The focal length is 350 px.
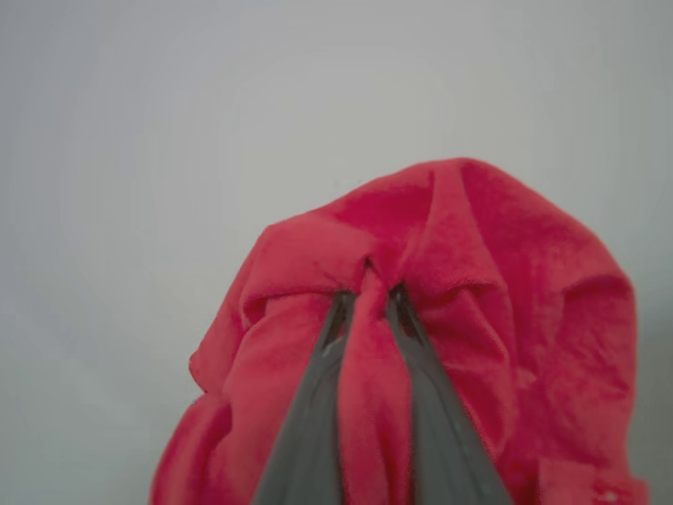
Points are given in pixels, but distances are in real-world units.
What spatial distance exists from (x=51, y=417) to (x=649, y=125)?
38.85 inches

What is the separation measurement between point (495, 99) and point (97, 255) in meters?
0.604

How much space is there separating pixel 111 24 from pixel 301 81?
0.226 m

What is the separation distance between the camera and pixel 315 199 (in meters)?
0.477

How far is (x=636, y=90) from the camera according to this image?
1.258 feet

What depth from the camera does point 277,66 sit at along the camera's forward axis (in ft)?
1.331

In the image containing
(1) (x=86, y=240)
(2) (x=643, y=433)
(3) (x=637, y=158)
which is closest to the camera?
(2) (x=643, y=433)

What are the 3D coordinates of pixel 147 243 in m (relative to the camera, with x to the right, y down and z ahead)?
(-0.273, -0.014, 0.532)

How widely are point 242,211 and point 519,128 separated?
38.3cm

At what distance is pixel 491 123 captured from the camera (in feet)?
1.365

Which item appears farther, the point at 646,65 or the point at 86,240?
the point at 86,240

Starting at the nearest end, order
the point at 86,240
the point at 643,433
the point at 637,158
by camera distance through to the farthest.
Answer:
the point at 643,433 → the point at 637,158 → the point at 86,240

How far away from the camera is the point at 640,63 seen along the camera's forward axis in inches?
14.54

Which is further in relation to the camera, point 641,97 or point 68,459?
point 68,459

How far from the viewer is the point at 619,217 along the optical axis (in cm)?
46.1

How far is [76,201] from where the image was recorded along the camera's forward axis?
51.0 centimetres

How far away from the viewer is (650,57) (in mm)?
365

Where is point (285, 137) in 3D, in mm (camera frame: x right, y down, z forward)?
(-63, -145, 441)

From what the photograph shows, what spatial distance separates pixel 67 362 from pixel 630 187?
0.925m

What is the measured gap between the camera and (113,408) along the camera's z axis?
0.675 metres

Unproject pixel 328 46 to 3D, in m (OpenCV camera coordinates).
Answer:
(-0.009, -0.237, 0.393)

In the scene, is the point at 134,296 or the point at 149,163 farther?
the point at 134,296

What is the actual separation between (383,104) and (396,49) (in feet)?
0.204
